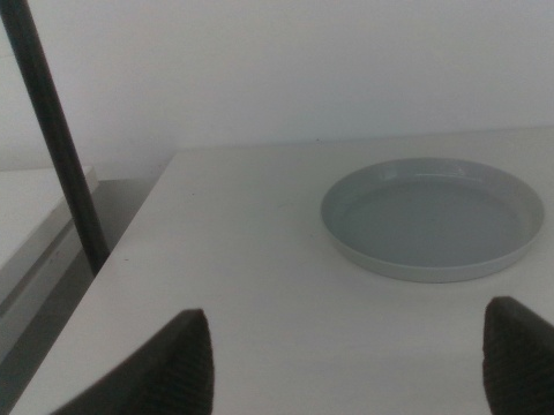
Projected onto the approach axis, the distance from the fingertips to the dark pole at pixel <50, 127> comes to 292 mm.
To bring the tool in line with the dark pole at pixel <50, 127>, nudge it left.
